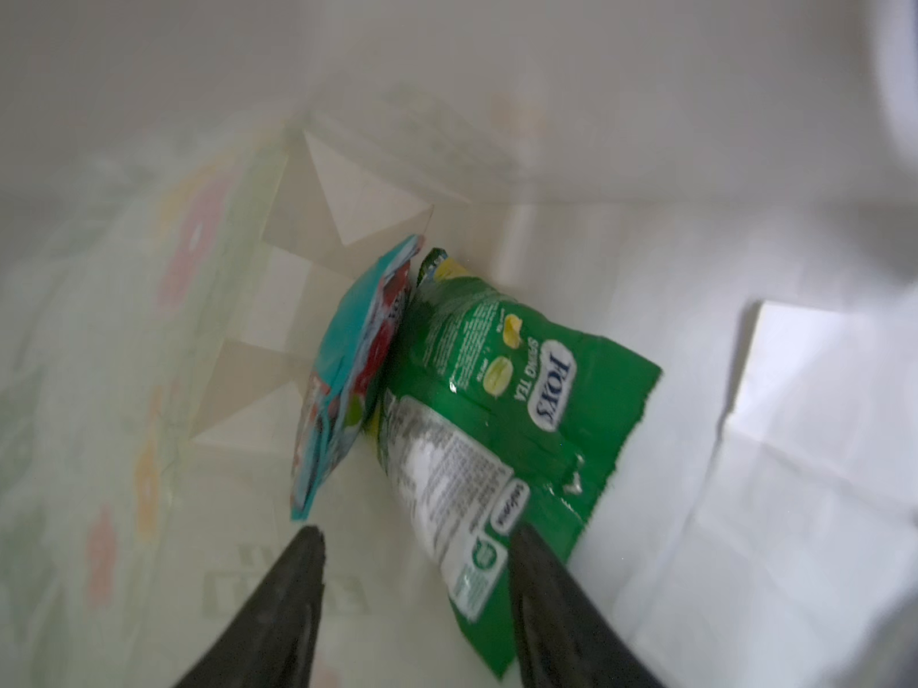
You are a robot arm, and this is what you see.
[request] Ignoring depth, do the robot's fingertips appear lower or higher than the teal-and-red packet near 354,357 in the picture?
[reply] Lower
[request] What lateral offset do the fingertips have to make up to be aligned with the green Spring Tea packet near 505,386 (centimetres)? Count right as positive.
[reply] +4.1
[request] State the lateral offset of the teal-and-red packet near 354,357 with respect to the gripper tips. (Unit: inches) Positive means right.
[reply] -0.9
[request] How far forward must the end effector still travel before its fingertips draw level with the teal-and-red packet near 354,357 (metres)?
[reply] 0.080
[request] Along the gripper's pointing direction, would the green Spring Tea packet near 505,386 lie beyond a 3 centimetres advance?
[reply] Yes
